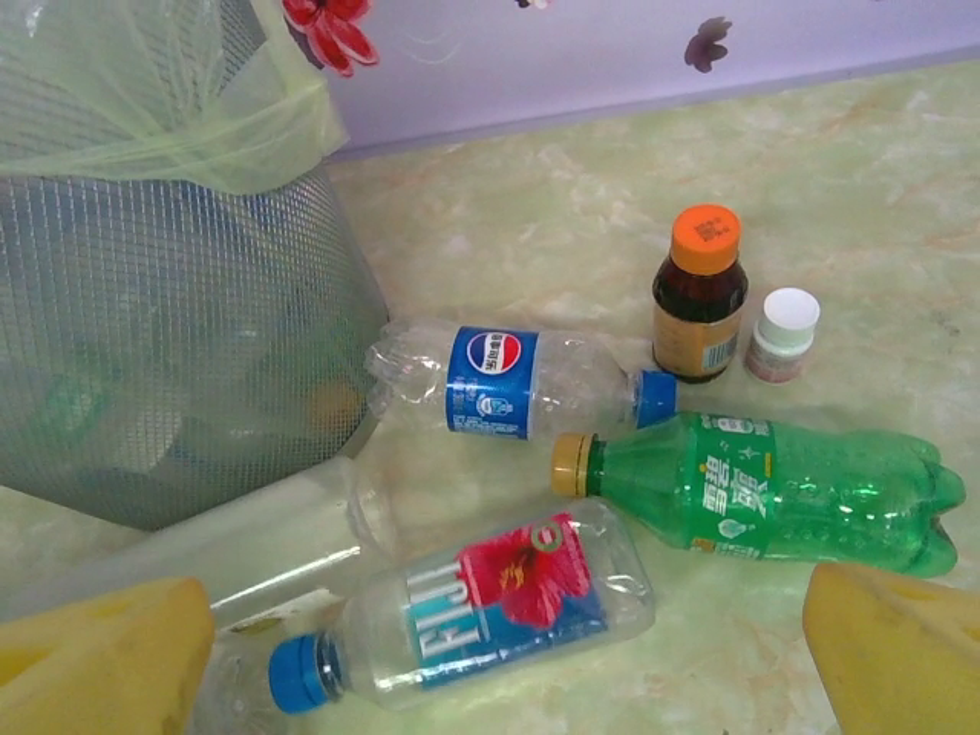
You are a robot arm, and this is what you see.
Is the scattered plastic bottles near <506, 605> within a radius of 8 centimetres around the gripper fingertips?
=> No.
